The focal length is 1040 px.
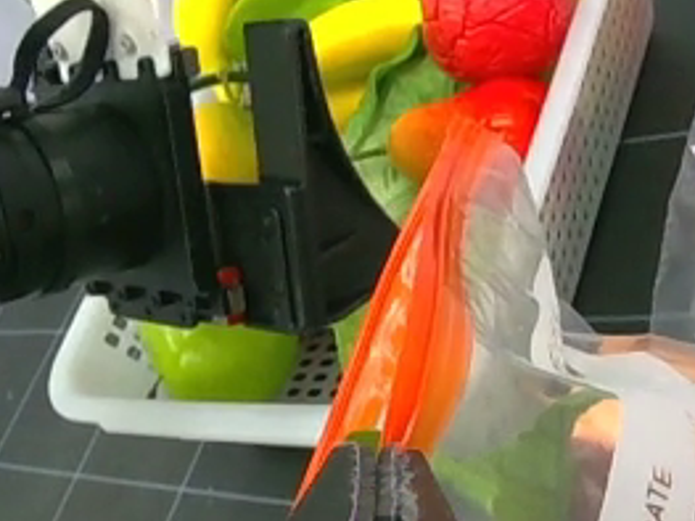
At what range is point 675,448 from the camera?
0.17 metres

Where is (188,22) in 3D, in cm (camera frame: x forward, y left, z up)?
(59.8, 8.8, 13.2)

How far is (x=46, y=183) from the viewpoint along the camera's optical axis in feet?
1.02

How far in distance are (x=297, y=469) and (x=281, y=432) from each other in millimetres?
133

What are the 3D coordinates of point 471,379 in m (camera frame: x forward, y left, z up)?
(0.158, -0.019, -0.018)

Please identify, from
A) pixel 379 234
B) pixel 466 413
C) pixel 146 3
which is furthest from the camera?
pixel 379 234

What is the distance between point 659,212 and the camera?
1.617ft

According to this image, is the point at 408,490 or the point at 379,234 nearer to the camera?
the point at 408,490

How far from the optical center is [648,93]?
0.54 m

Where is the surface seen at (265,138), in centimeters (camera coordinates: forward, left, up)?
(34.0, 2.6, 3.8)

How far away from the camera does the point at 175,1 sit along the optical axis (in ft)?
1.98

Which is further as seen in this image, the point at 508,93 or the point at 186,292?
the point at 508,93

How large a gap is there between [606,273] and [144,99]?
24.9 cm

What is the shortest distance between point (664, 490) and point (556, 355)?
2.9 centimetres

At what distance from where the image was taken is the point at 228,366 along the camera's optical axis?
49.7 cm

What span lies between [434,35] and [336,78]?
0.10m

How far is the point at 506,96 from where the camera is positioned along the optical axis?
1.462ft

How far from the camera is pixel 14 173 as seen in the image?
0.31 meters

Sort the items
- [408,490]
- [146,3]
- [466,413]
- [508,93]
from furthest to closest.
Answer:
[508,93], [146,3], [466,413], [408,490]

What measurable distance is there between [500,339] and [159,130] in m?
0.20

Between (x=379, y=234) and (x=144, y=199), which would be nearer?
(x=144, y=199)

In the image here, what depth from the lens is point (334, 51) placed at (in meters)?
0.53

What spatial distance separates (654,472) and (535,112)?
0.965 ft
